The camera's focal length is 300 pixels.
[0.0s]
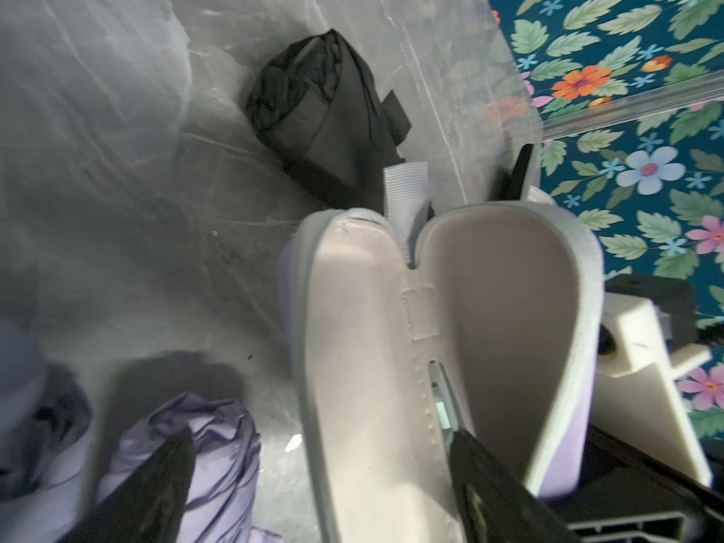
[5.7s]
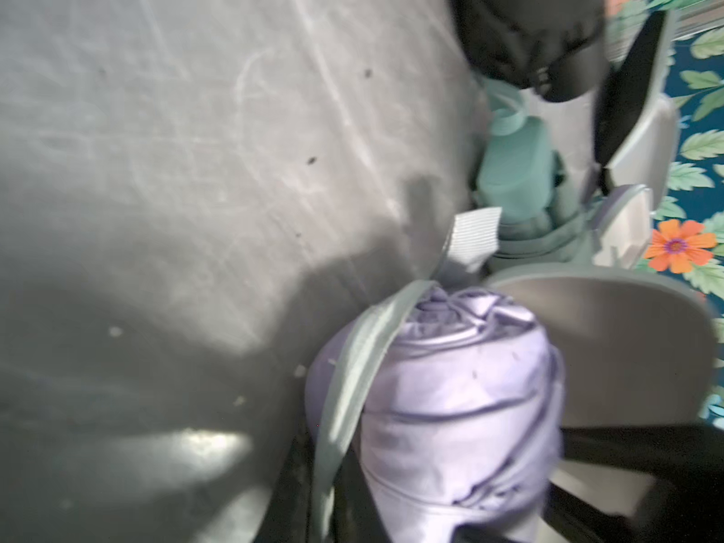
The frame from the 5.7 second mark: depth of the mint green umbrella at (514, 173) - 0.159 m
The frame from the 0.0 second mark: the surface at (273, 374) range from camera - 0.184 m
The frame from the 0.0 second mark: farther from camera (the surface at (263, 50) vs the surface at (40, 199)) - the surface at (263, 50)
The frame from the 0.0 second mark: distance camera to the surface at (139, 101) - 0.127 m
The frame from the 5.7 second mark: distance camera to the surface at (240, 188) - 0.079 m
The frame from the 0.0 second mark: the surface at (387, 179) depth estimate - 0.140 m
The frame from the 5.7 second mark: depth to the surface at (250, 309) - 0.083 m
